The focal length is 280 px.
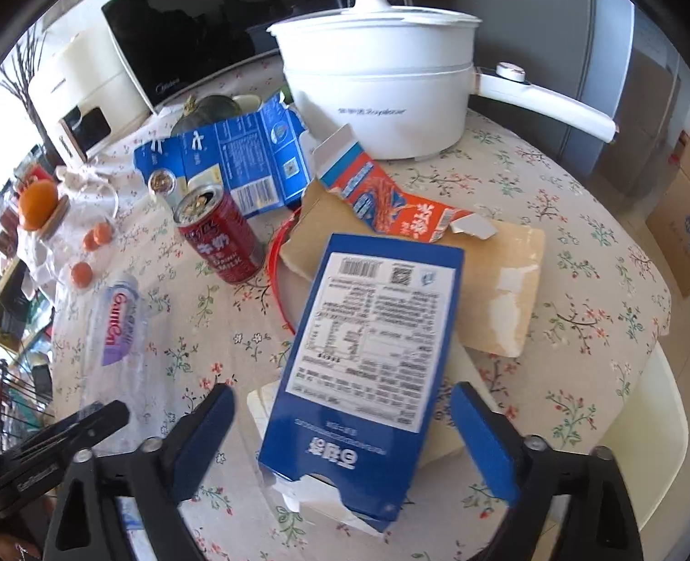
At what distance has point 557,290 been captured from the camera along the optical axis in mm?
192

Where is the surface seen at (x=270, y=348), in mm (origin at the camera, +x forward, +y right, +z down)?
(207, -58, 52)

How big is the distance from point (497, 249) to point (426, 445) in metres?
0.144

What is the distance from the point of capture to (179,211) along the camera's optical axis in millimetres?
192

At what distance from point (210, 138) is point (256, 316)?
19.7 centimetres

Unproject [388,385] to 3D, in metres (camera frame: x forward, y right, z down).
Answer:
(0.132, 0.022, 0.052)

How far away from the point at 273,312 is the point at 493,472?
0.639ft

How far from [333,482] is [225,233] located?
0.599 ft

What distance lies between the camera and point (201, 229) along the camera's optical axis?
18.4 centimetres

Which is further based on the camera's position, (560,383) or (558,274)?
(558,274)

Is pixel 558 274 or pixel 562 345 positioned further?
pixel 558 274

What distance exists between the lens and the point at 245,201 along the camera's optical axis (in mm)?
258

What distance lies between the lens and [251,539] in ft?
0.420

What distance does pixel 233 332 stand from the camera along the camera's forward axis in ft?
0.722

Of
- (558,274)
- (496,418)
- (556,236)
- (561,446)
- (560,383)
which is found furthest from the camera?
(556,236)

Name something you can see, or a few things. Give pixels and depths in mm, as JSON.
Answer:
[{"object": "orange carton", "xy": [387, 201], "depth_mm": 238}, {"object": "white electric pot", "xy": [378, 78], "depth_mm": 204}, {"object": "blue carton", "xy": [369, 361], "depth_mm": 141}, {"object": "red drink can", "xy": [219, 238], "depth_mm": 197}, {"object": "flattened blue box", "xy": [237, 160], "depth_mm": 255}]

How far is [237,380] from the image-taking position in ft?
0.648

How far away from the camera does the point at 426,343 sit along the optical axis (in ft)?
0.448
